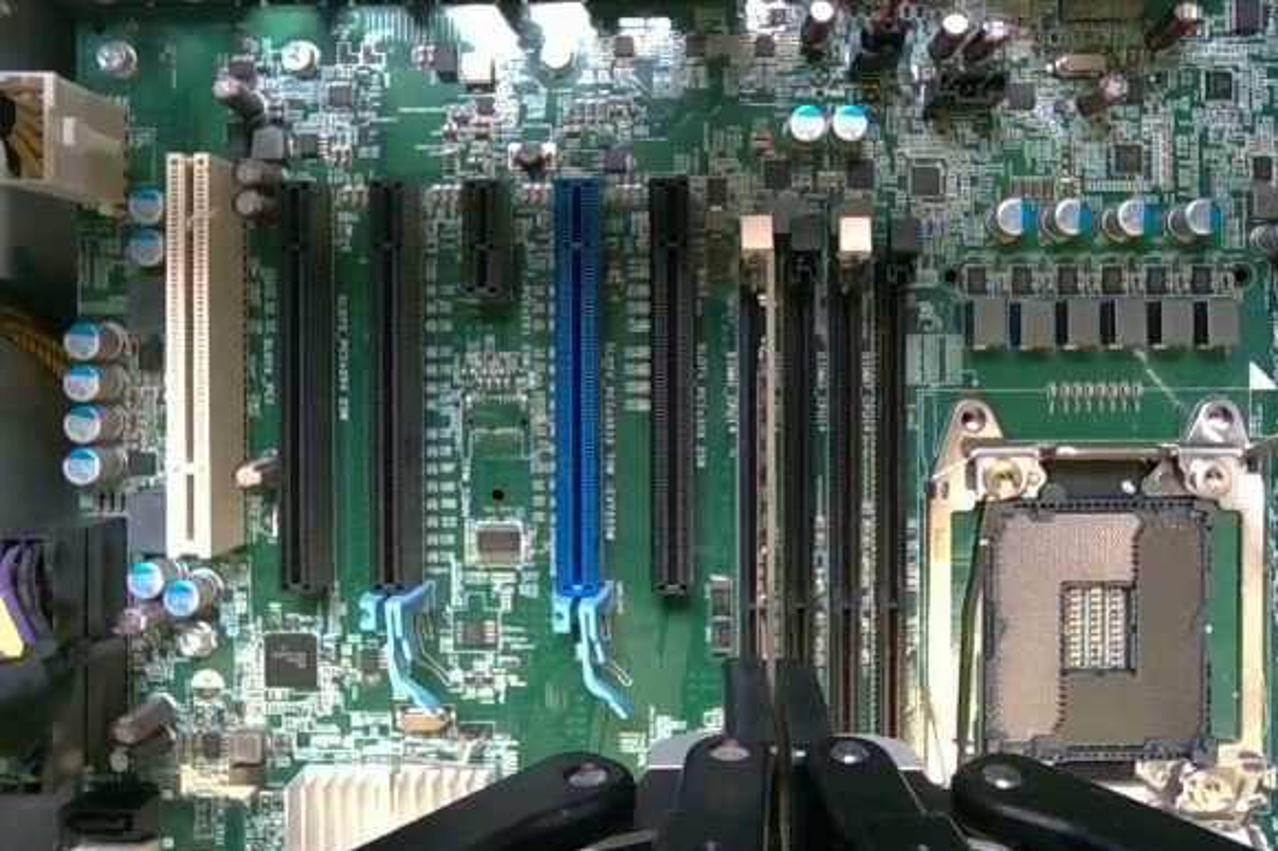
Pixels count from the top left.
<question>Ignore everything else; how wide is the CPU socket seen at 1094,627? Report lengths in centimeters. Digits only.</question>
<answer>5.0</answer>
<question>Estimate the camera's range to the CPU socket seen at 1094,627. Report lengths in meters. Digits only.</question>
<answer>0.193</answer>
